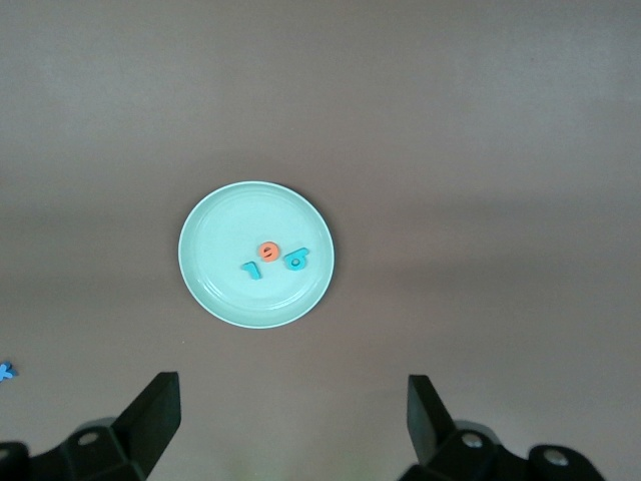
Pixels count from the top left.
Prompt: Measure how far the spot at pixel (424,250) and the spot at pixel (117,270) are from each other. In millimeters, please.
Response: 418 millimeters.

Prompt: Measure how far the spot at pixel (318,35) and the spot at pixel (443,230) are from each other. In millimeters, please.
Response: 290 millimeters.

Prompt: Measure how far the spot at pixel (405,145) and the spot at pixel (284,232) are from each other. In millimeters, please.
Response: 190 millimeters.

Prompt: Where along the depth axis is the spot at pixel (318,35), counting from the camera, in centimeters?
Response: 45.1 centimeters.

